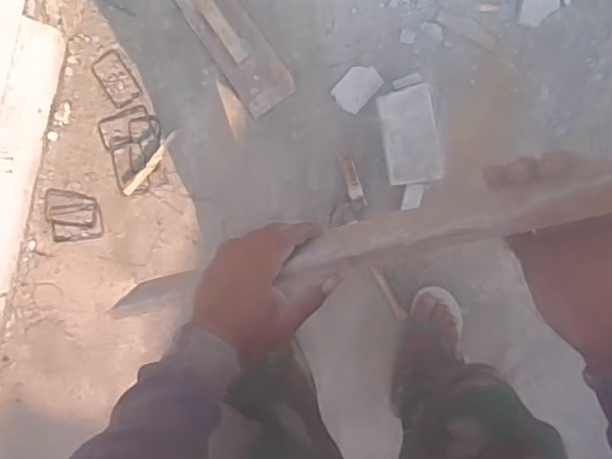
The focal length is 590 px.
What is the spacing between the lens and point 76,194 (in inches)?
52.77

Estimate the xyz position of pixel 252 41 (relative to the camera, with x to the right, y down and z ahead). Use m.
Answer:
(-0.117, -0.411, 1.246)

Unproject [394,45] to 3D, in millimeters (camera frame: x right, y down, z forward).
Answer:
(190, -396, 1234)

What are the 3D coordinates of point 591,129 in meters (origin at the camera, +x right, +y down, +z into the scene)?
(0.600, -0.211, 1.233)

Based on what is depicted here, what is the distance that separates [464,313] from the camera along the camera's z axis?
1.336 m

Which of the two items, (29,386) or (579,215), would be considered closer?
(579,215)

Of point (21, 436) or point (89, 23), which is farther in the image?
point (21, 436)

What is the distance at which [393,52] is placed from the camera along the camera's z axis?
1237 mm

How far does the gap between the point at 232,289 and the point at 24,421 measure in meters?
1.113

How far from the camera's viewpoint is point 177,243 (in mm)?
1351

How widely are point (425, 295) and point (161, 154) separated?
0.662m

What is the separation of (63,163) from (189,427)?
99.5cm

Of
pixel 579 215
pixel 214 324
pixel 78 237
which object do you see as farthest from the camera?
pixel 78 237

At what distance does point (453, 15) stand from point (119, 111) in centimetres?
76.6

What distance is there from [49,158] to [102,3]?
0.370 m

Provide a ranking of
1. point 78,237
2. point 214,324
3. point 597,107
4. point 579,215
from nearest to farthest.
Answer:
1. point 579,215
2. point 214,324
3. point 597,107
4. point 78,237

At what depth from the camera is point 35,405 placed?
4.617ft

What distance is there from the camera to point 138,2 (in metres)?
1.231

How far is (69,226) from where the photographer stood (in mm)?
1351

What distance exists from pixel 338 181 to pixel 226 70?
347 mm

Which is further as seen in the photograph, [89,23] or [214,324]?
[89,23]

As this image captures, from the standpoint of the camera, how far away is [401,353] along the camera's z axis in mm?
1341

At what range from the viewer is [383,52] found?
48.74 inches
